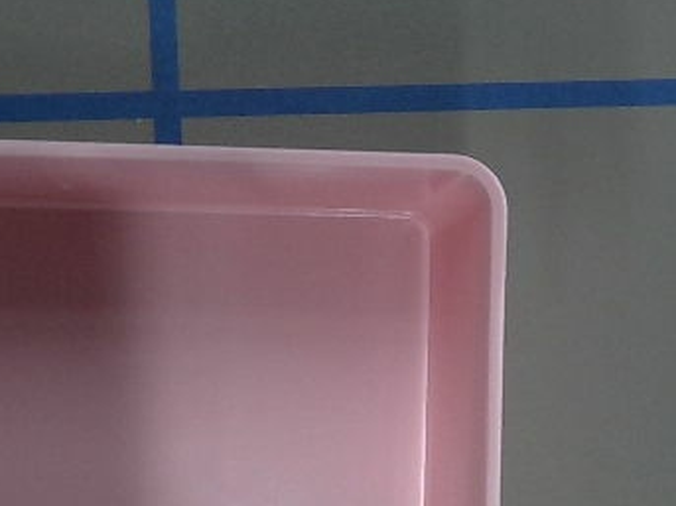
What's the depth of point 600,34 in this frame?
It's 354 millimeters away.
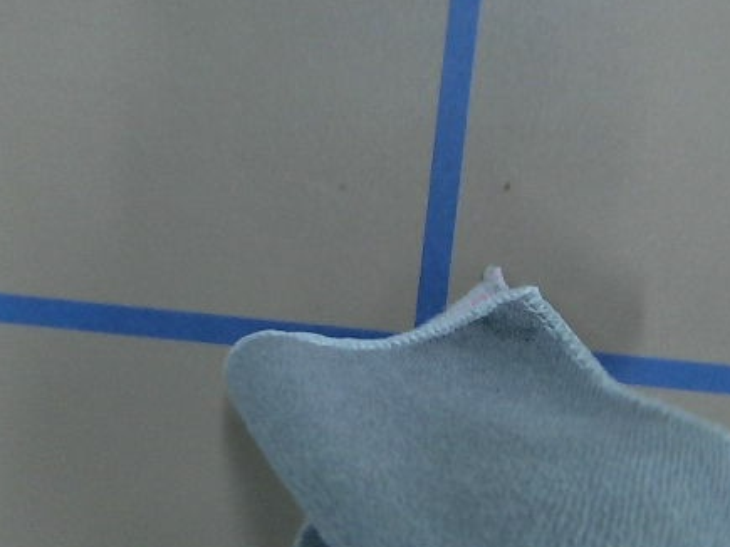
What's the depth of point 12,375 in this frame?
It's 269 millimeters away.
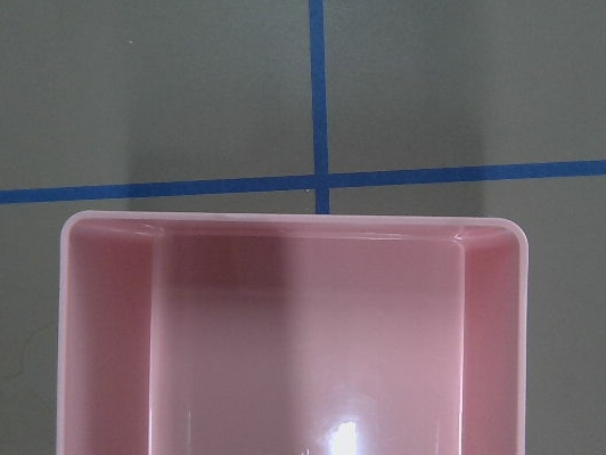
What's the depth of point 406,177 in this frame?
It's 371 millimeters away.
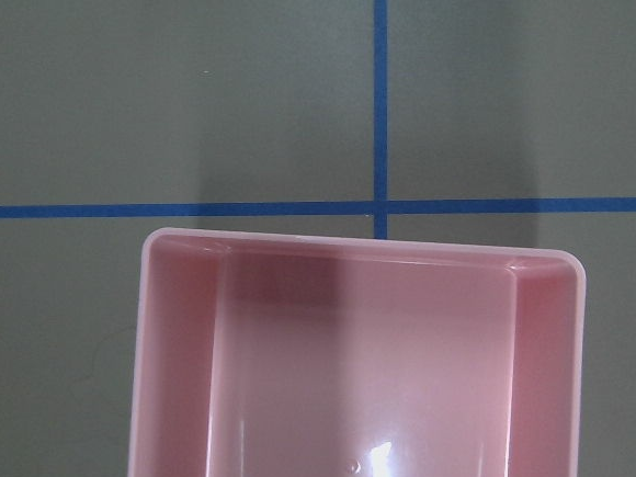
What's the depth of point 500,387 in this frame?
It's 361 millimeters away.
